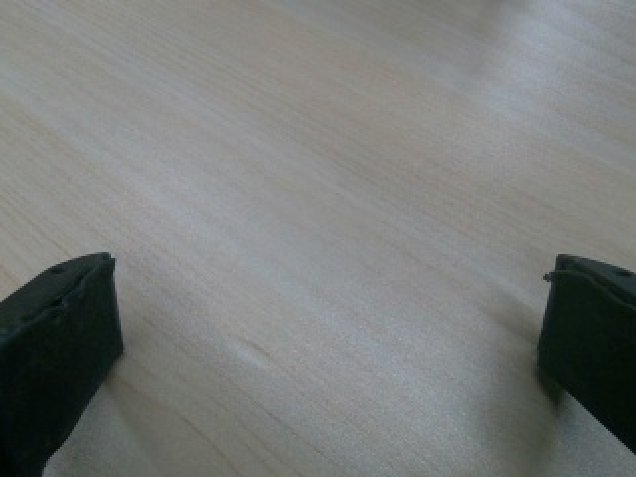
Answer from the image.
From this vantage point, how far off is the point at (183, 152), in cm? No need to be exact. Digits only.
12

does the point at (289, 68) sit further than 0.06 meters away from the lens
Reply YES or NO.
YES

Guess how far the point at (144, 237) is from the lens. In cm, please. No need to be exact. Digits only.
11

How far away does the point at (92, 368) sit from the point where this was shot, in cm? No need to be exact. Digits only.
7

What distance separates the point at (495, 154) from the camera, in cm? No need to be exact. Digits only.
13

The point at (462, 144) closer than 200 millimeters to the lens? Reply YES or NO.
YES

